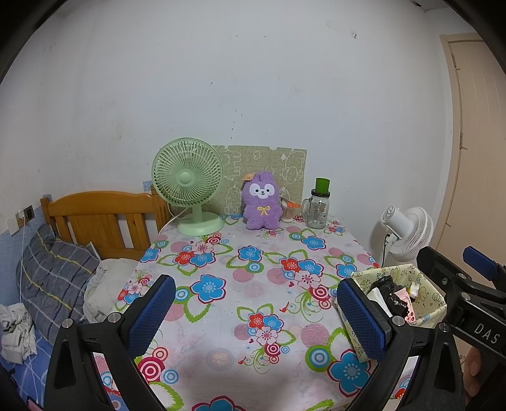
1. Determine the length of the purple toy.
22.0 centimeters
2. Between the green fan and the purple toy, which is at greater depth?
the purple toy
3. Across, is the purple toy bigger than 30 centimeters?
no
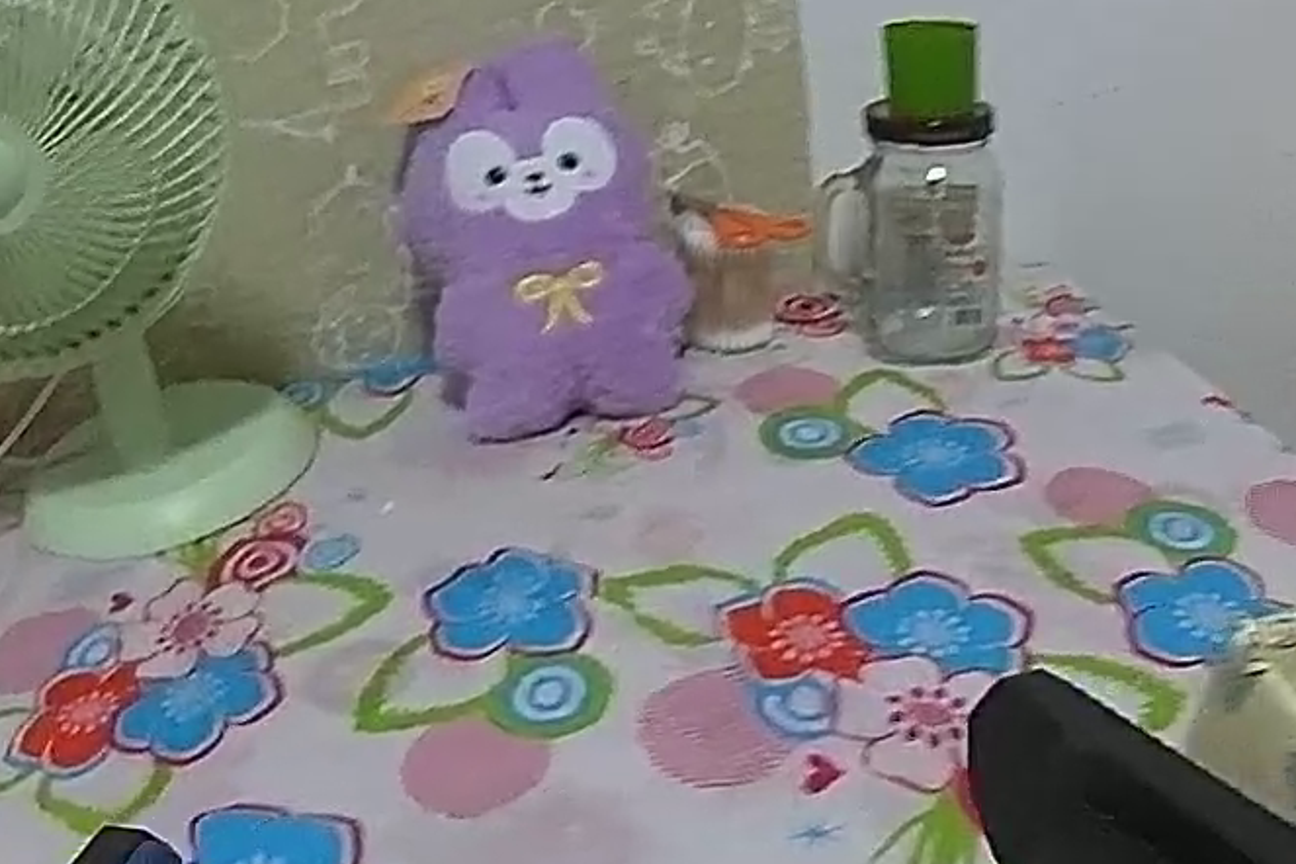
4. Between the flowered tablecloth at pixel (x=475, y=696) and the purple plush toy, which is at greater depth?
the purple plush toy
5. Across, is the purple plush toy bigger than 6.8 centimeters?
yes
